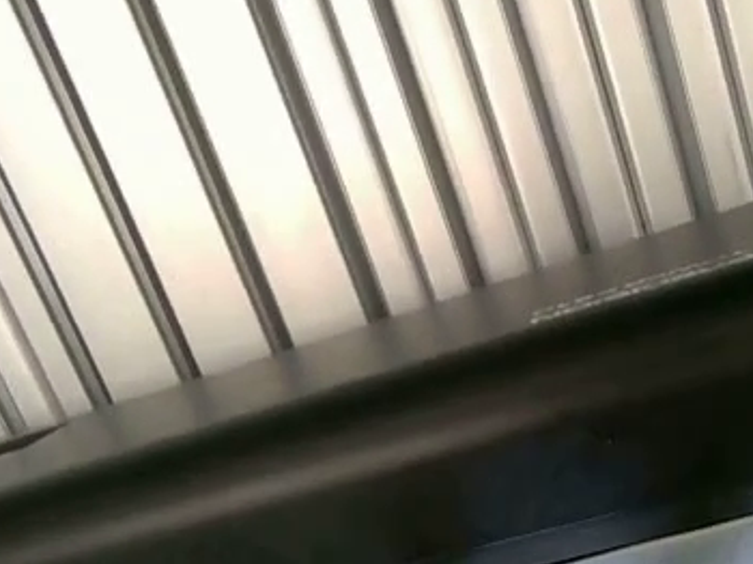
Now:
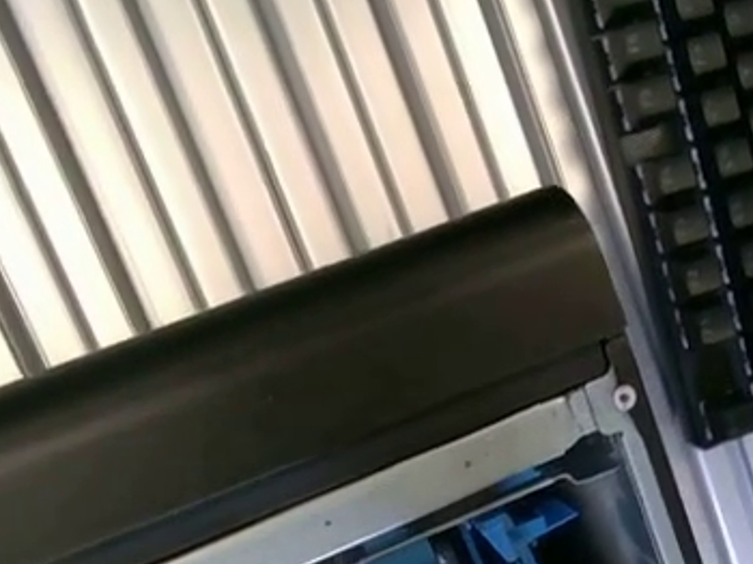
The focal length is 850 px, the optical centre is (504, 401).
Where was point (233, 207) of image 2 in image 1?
[558, 108]
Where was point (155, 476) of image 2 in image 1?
[481, 504]
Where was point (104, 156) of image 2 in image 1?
[432, 50]
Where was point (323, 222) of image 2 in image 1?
[654, 127]
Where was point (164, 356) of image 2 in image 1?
[499, 376]
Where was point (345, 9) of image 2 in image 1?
out of view
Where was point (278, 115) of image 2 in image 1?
[616, 1]
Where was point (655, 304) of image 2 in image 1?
out of view
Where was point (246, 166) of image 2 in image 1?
[576, 62]
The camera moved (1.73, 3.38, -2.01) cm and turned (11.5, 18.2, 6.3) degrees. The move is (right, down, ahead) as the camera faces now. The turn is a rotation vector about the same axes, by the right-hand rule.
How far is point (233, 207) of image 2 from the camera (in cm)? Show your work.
In image 1: (558, 108)
Lens distortion: small
With the camera's turn undone = (558, 108) rotated by (-11.5, -18.2, -6.3) degrees = (263, 294)
Disparity in y = 294 - 207 = 87 px
Pixels from centre = 294 - 401 = -107 px
Depth = (focal length × move down - pixels from centre × move ahead) / disparity = (850 × 3.38 - (-107) × (-2.01)) / 87 = (2873 - 215.07) / 87 = 2657.93 / 87 = 30.6 cm
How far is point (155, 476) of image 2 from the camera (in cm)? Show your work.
In image 1: (481, 504)
Lens distortion: small
With the camera's turn undone = (481, 504) rotated by (-11.5, -18.2, -6.3) degrees = (214, 715)
Disparity in y = 715 - 476 = 239 px
Pixels from centre = 715 - 401 = 314 px
Depth = (focal length × move down - pixels from centre × move ahead) / disparity = (850 × 3.38 - 314 × (-2.01)) / 239 = (2873 - (-631.14)) / 239 = 3504.14 / 239 = 14.7 cm
